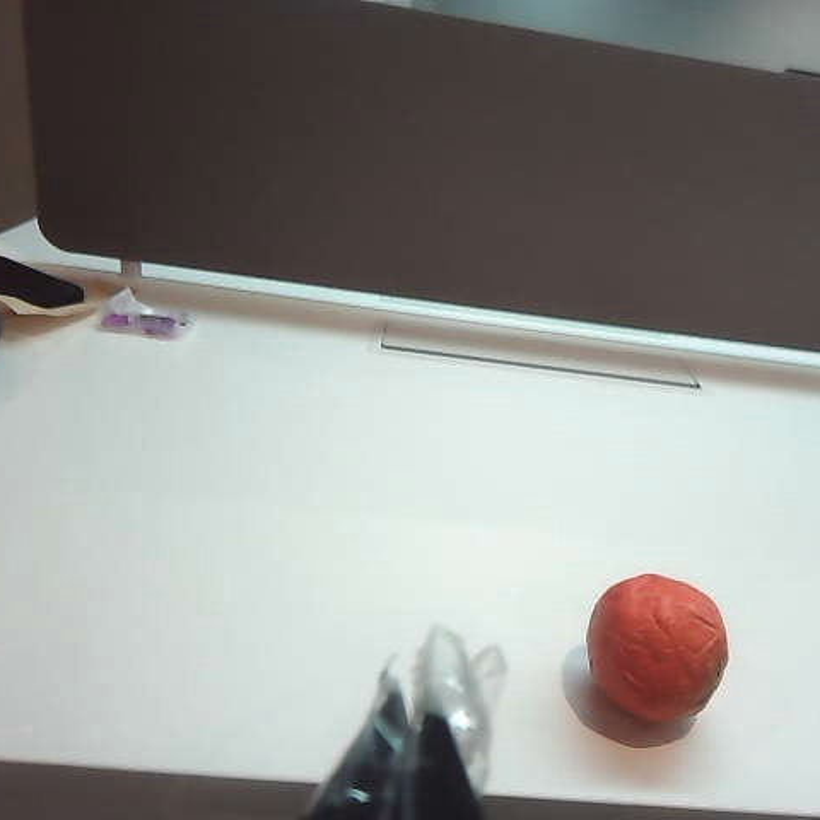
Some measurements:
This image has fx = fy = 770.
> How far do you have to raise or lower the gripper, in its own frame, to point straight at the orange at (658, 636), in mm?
206 mm down
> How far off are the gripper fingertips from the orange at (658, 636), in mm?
317 mm
